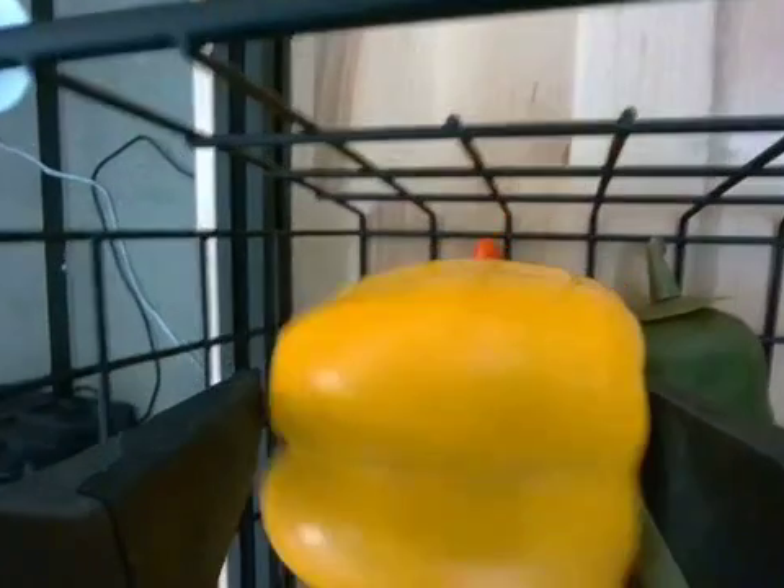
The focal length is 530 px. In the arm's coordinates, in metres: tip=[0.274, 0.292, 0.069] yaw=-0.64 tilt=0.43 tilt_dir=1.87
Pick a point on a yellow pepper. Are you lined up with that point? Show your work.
Yellow pepper: pixel (458, 428)
Going straight down, the gripper lands at: (442, 391)
Offset right in the picture ≈ 0.009 m
Offset up in the picture ≈ 0.000 m
Picture right, in the arm's axes = (cos(yaw), sin(yaw)) = (cos(-0.64), sin(-0.64)) = (0.802, -0.597)
Picture up, in the arm's axes = (-sin(yaw), cos(yaw)) = (0.597, 0.802)
Move = offset right × picture right + offset up × picture up = 0.009 × (0.802, -0.597) + 0.000 × (0.597, 0.802) = (0.007, -0.005) m
Goal = tip + move = (0.274, 0.292) + (0.007, -0.005) = (0.281, 0.287) m
Distance to move = √(0.007² + (-0.005)²) = 0.009 m
Lined up (within 0.02 m)? 0.009 < 0.02, so yes
